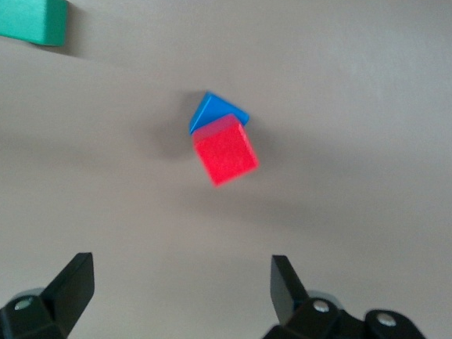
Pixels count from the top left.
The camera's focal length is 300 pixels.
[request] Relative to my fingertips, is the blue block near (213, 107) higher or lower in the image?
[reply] higher
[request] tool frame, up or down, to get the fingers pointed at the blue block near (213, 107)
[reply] up
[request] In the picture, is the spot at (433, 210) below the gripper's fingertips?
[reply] no
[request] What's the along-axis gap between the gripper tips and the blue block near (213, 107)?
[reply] 17.3 centimeters
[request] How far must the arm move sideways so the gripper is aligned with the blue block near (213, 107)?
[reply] right: 2.1 centimeters
